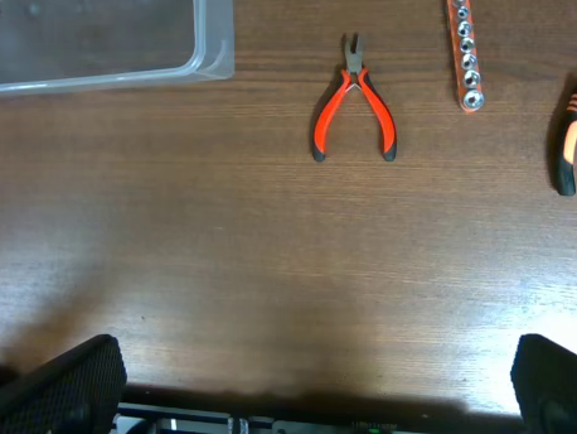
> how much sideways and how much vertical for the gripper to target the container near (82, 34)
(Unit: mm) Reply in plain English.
In the wrist camera view, aligning the jaws with the container takes a move of 231 mm left and 59 mm up.
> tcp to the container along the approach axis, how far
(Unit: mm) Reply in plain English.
The approach-axis offset between the TCP and the container is 363 mm.
